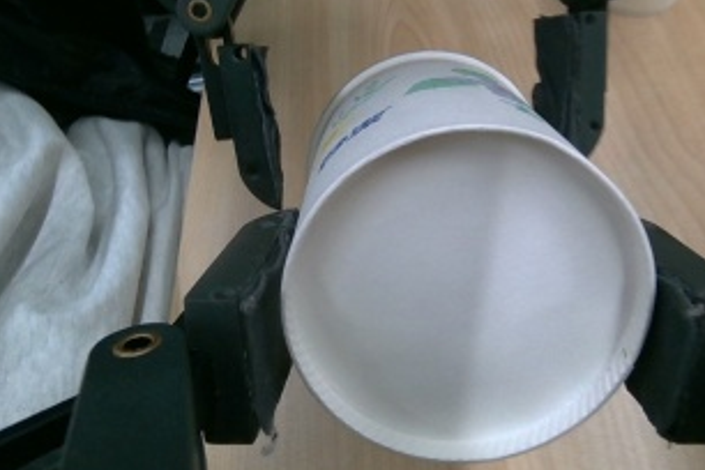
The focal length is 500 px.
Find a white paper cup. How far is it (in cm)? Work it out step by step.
Location: (468, 273)
Endpoints: (320, 398), (571, 147)
Apparent size = √((571 - 320)² + (398 - 147)²) = 355 px
Physical size ≈ 5.2 cm
Distance from the camera = focal length · physical size / apparent size = 500 · 5.2 / 355 = 7.3 cm
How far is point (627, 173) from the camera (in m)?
0.236
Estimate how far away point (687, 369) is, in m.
0.070
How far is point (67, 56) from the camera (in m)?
0.286
